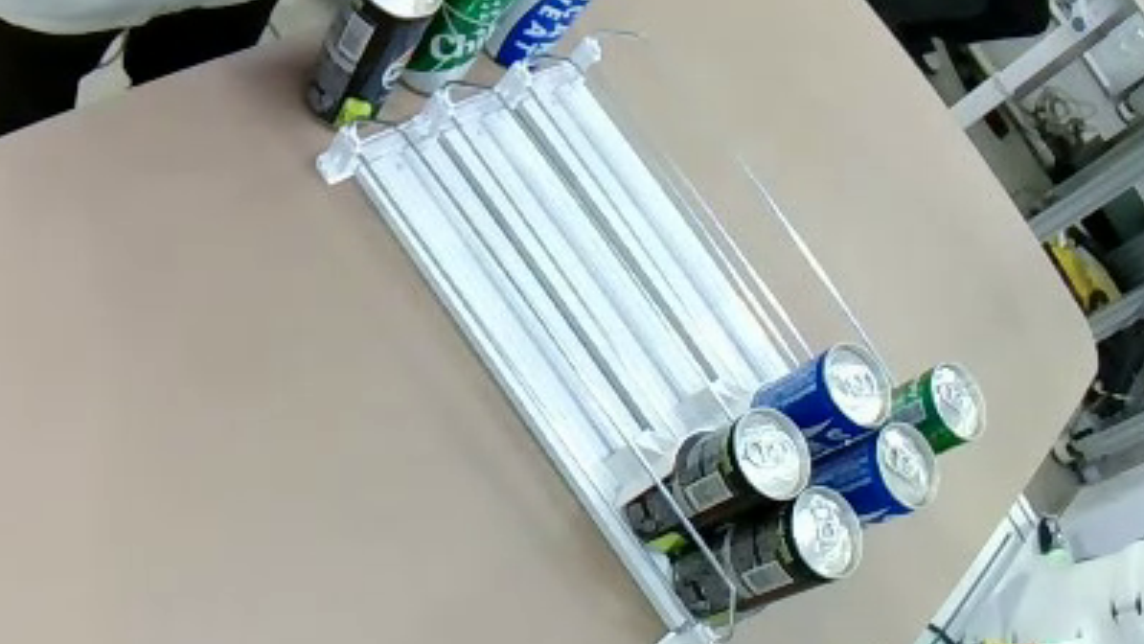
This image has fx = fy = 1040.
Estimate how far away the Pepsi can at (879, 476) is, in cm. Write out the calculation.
Physical span ~ 4.7 cm
Opposite edges: (862, 440), (898, 515)
Apparent span = sqrt((898 - 862)**2 + (515 - 440)**2) = 83 px
Depth = focal length * physical span / apparent span = 1040 * 4.7 / 83 = 58.9 cm
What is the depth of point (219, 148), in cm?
59.8
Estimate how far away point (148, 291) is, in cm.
54.8
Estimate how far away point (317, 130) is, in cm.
63.4
